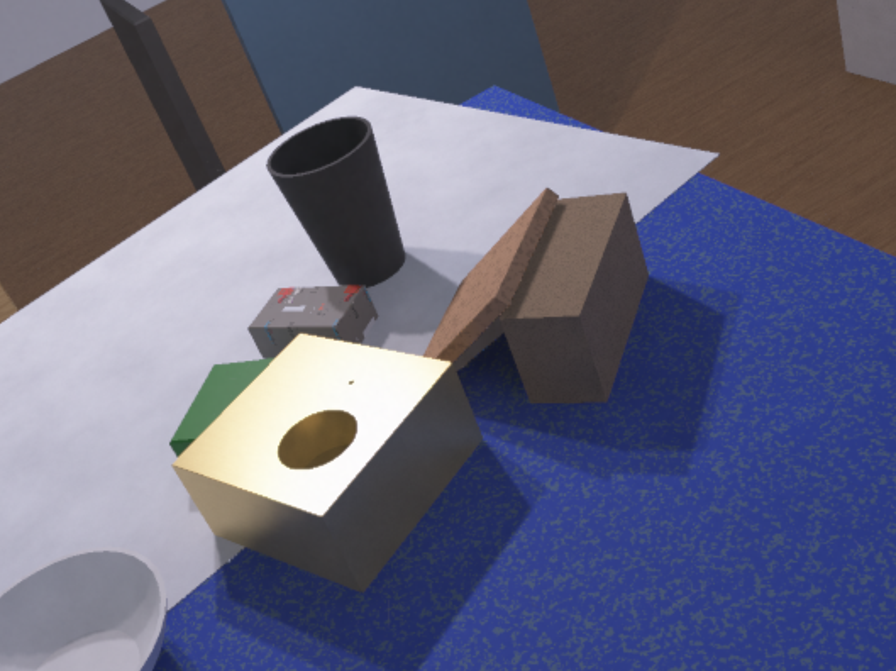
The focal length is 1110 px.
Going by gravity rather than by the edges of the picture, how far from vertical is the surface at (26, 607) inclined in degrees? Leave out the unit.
33
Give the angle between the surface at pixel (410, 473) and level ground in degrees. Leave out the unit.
90
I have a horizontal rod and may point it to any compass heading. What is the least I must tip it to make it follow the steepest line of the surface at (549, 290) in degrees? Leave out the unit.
0
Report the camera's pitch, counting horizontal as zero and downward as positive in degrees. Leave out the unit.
34
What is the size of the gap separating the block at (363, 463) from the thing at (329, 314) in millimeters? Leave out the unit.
41
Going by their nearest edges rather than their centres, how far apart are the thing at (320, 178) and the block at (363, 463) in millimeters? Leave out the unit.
117
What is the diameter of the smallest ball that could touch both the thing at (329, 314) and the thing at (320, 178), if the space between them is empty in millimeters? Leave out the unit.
29
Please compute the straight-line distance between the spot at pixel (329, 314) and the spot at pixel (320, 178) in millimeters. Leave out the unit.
90
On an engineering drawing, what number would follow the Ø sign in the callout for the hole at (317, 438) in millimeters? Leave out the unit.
46
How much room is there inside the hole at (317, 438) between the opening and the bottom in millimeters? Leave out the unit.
27
